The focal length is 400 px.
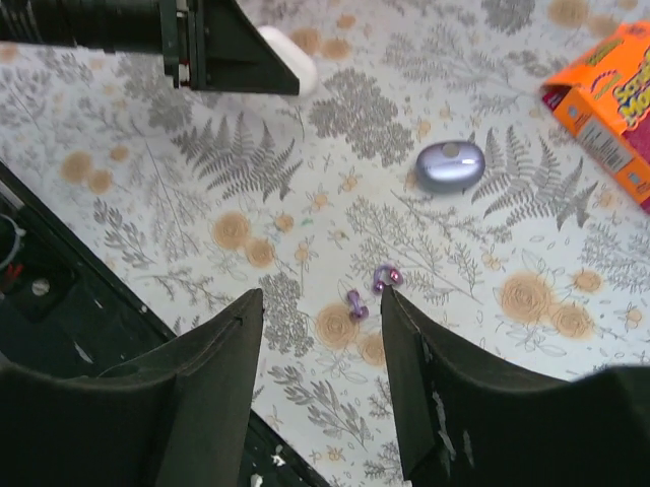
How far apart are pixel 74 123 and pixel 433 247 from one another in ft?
1.47

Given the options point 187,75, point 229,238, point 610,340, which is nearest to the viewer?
point 187,75

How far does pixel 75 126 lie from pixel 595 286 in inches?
23.14

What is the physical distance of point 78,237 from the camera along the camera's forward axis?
0.44 m

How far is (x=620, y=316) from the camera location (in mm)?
341

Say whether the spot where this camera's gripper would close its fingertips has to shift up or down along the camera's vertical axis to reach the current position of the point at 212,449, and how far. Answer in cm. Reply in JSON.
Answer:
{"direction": "down", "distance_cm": 2.4}

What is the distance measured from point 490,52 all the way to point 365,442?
1.353 ft

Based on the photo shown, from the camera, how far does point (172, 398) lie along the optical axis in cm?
6.3

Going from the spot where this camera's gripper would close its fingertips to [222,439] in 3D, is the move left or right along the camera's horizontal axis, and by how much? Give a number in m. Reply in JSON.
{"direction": "left", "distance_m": 0.023}

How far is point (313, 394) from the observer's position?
14.26 inches

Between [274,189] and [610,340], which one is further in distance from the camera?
[274,189]

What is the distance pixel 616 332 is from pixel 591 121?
188 mm

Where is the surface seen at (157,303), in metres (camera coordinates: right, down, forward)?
(-0.171, 0.057, 0.407)

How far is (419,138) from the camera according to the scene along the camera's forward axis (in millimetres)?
410

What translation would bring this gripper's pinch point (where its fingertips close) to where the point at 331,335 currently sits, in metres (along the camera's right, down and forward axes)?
(0.007, 0.062, 0.224)

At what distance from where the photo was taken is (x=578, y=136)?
379 millimetres

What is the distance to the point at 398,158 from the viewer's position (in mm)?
408

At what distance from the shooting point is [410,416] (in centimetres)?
9.9

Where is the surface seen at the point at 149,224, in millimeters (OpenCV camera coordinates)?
(-190, -25, 431)

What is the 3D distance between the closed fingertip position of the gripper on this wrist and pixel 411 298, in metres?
0.24

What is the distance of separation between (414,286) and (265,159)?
0.21 m

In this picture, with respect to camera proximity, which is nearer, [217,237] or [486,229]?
[486,229]

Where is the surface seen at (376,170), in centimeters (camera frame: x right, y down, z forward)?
(5.2, -7.9, 40.8)

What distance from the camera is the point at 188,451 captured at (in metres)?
0.07

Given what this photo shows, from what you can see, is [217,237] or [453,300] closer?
[453,300]

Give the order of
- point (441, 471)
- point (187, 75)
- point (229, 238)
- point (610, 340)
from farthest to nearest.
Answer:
point (229, 238) > point (610, 340) > point (187, 75) > point (441, 471)

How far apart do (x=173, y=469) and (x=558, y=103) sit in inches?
17.74
